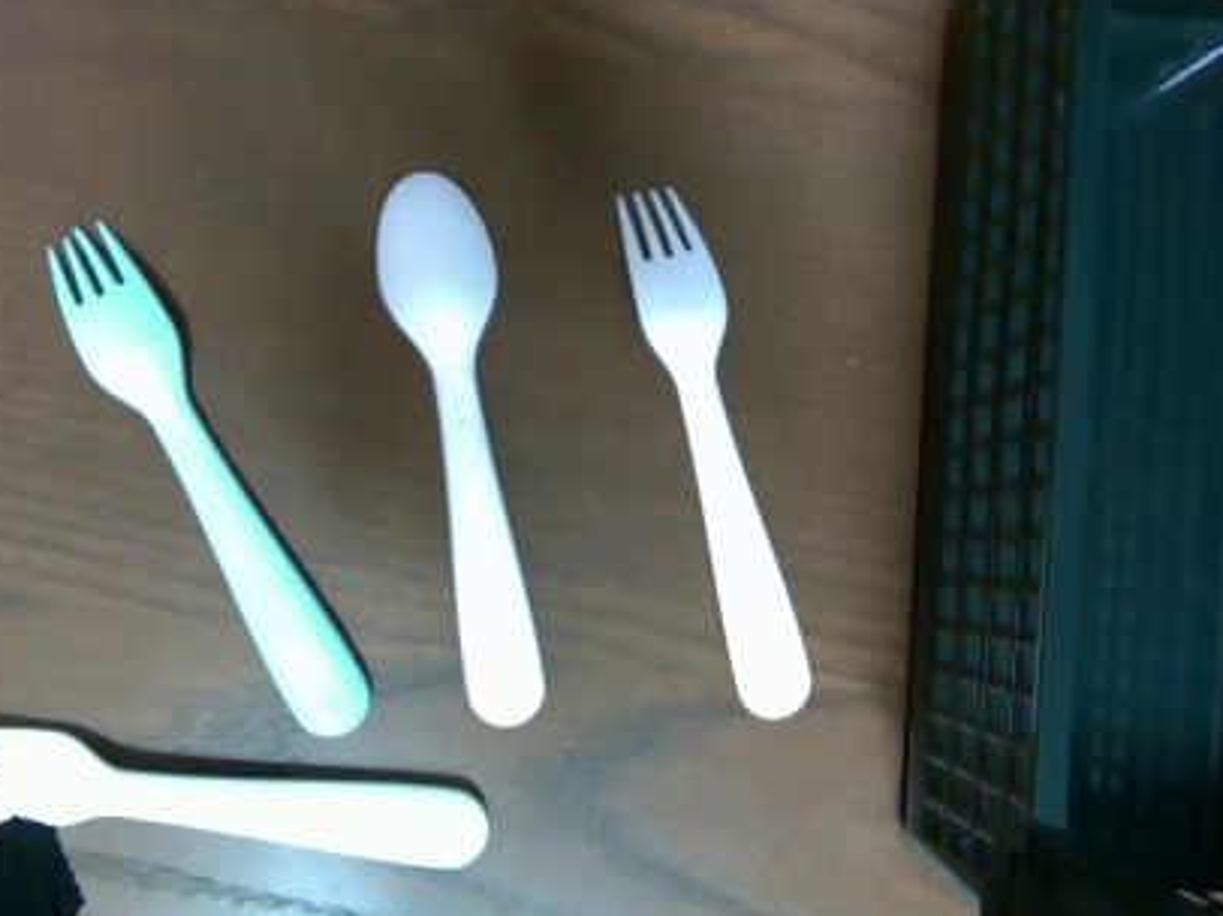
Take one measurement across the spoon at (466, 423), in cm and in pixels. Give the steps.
True size ≈ 16.1 cm
Edge pixels: (417, 173), (526, 719)
Size in the image = √((526 - 417)² + (719 - 173)²) = 557 px
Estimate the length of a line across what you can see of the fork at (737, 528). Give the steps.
True size ≈ 15.9 cm
Edge pixels: (653, 191), (784, 715)
Size in the image = √((784 - 653)² + (715 - 191)²) = 540 px
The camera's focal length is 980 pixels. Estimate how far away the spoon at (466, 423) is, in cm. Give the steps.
Depth = focal length · true size / size in the image = 980 · 16.1 / 557 = 28.3 cm
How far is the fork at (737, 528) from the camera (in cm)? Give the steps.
Depth = focal length · true size / size in the image = 980 · 15.9 / 540 = 28.9 cm
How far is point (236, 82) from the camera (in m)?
0.280
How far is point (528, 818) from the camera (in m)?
0.282
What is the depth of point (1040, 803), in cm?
21.4
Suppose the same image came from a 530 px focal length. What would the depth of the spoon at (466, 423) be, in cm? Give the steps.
Depth = focal length · true size / size in the image = 530 · 16.1 / 557 = 15.3 cm
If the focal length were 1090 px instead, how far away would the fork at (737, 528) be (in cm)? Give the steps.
Depth = focal length · true size / size in the image = 1090 · 15.9 / 540 = 32.1 cm
